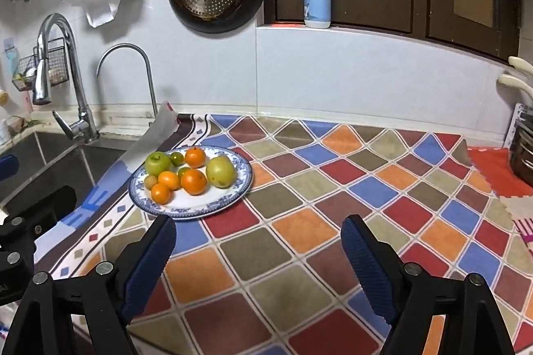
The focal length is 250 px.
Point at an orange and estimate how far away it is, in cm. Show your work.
Pixel: (194, 182)
Edges: (185, 172), (203, 191)
Size in the image = √((203 − 185)² + (191 − 172)²) = 26 px
Physical size ≈ 4.1 cm
Distance = focal length × physical size ÷ size in the image = 250 × 4.1 ÷ 26 = 39.4 cm
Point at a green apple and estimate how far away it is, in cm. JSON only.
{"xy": [158, 161], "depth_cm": 41.2}
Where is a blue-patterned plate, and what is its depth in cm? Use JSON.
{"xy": [183, 205], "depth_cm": 36.8}
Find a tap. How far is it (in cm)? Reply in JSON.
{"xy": [84, 126], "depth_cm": 59.3}
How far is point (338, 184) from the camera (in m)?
0.417
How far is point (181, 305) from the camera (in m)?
0.223
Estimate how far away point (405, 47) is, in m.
0.452
